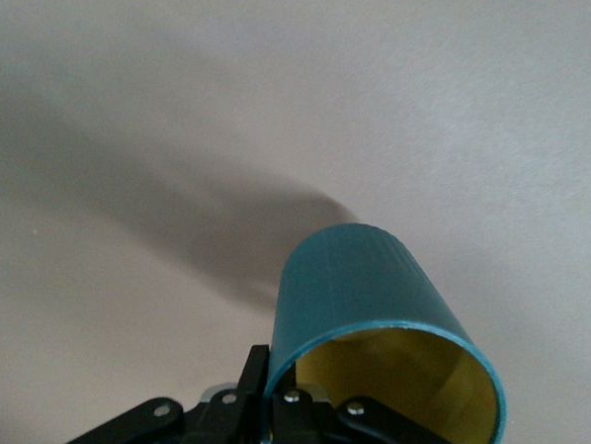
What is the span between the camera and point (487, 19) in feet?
0.688

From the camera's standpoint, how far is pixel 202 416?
0.107 metres

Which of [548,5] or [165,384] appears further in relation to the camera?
[165,384]

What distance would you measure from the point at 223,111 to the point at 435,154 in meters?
0.132

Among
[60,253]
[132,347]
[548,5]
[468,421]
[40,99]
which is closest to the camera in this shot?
[468,421]

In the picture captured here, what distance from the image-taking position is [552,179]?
234 millimetres

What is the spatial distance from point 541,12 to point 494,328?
7.85 inches

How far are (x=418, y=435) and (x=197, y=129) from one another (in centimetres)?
20.3

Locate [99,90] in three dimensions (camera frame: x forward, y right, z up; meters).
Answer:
(0.234, -0.120, 0.081)

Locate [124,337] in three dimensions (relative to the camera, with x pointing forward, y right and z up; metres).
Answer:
(0.287, -0.129, -0.087)

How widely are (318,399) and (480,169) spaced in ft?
0.586

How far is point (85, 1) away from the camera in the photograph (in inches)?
8.65

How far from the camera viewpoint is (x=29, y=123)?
24.3cm

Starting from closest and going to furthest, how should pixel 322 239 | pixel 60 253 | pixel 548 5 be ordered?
pixel 322 239, pixel 548 5, pixel 60 253

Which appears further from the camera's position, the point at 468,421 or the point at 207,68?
the point at 207,68

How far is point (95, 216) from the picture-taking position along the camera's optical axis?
259 mm

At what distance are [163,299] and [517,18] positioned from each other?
0.282 metres

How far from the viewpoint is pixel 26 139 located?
0.246m

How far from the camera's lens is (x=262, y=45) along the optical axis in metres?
0.221

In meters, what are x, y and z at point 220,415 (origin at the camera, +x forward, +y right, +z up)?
(0.107, -0.021, -0.055)

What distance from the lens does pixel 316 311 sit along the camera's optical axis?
0.399 ft

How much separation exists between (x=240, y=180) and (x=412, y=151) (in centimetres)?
10.9
